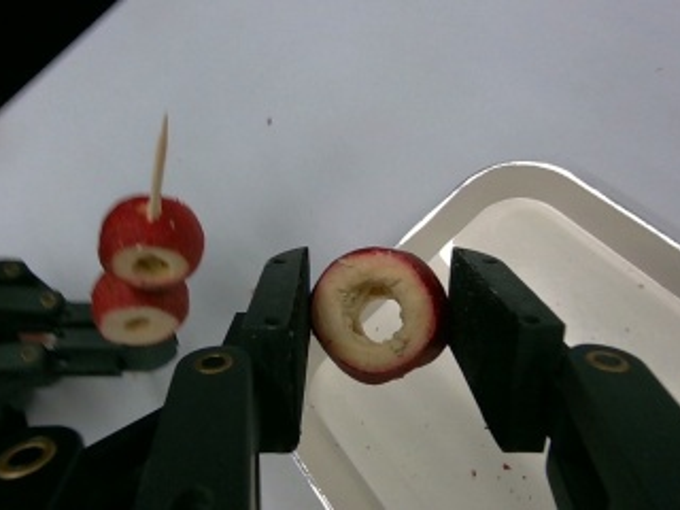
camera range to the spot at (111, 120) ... 31.4 centimetres
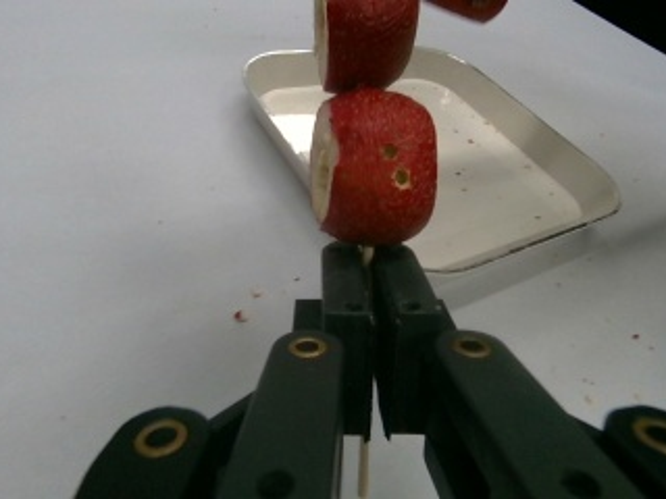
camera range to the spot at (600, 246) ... 21.8 centimetres
